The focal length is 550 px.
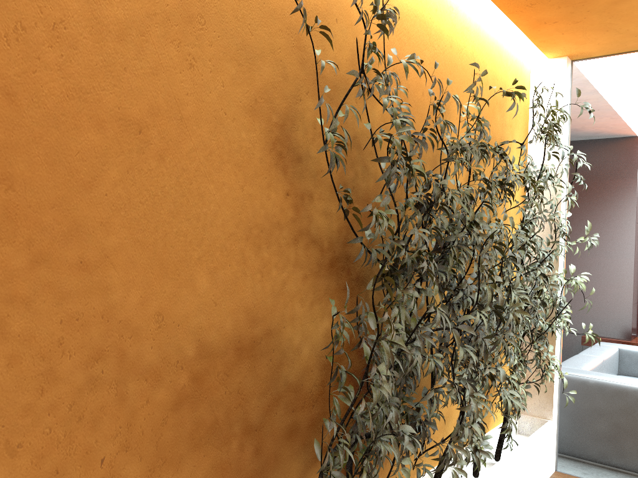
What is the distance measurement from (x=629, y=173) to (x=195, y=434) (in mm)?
6418

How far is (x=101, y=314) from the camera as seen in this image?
1.42 m

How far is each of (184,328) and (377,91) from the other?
138cm

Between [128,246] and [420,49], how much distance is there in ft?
6.15

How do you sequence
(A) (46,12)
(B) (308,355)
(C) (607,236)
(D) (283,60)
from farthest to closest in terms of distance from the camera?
(C) (607,236) → (B) (308,355) → (D) (283,60) → (A) (46,12)

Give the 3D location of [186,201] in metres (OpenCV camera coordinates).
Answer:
(-0.39, -0.11, 1.63)

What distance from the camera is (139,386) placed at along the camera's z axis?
1.52 meters

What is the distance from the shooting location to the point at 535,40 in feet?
12.0

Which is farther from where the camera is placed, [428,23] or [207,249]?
[428,23]

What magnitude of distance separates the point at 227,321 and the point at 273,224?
0.38 meters

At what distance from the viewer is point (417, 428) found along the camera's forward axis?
2.36 meters

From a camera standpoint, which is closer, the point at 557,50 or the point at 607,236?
the point at 557,50

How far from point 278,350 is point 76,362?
75 cm

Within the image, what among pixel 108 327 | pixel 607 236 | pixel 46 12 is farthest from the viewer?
pixel 607 236

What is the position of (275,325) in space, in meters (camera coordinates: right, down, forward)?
(-0.16, 0.30, 1.95)

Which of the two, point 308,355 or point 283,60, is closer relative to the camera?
point 283,60

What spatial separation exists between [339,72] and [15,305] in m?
1.47

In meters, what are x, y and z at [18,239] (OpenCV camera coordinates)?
(-0.68, 0.00, 1.26)

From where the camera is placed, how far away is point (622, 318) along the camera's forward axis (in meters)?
6.50

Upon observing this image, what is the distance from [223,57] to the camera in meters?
1.73

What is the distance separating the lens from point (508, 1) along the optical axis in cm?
312

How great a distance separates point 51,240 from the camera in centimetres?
132

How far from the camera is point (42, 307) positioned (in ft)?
4.28
